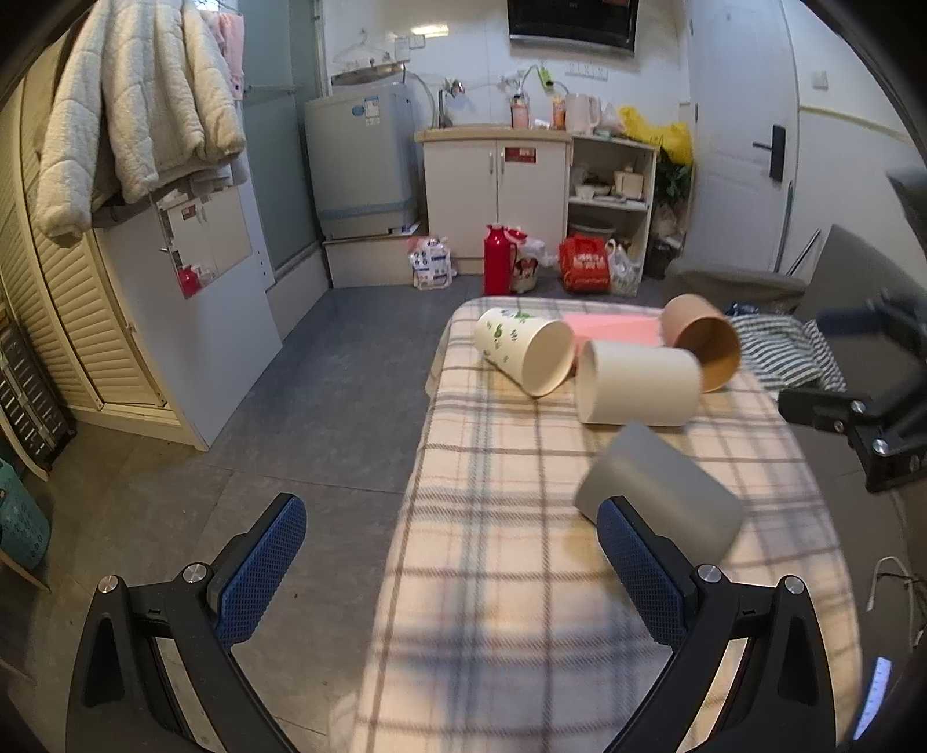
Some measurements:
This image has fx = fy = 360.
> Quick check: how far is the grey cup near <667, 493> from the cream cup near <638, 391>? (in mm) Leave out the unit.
106
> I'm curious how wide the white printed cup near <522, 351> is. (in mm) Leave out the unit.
65
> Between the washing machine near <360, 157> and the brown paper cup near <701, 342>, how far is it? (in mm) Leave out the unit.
1655
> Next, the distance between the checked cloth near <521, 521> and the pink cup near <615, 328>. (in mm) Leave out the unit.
203
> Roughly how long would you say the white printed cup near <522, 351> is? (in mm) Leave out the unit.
99
